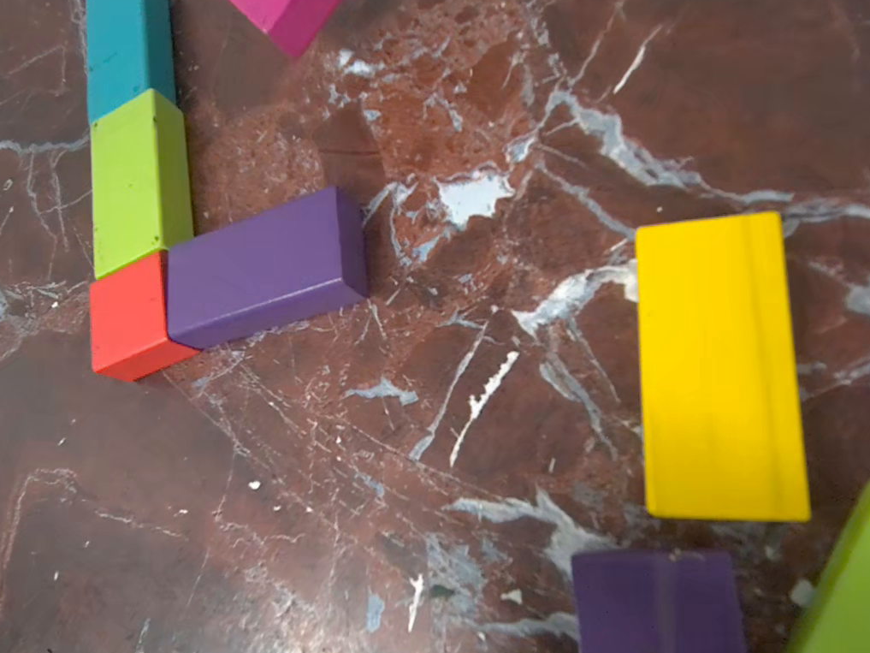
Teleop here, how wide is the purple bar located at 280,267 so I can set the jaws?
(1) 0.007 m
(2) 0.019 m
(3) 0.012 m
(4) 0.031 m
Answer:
(4)
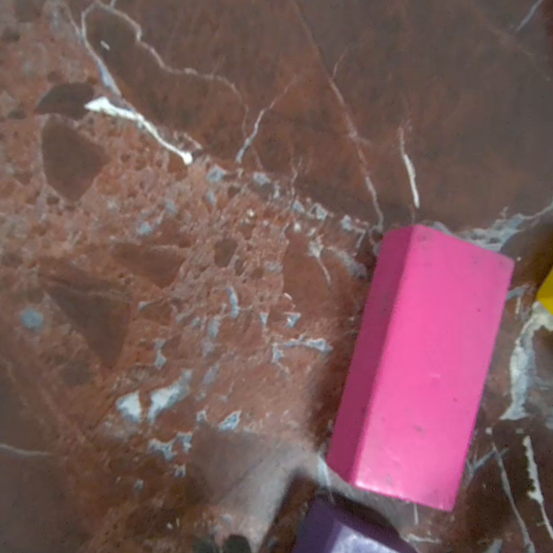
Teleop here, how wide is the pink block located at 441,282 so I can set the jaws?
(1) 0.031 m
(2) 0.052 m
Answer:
(1)
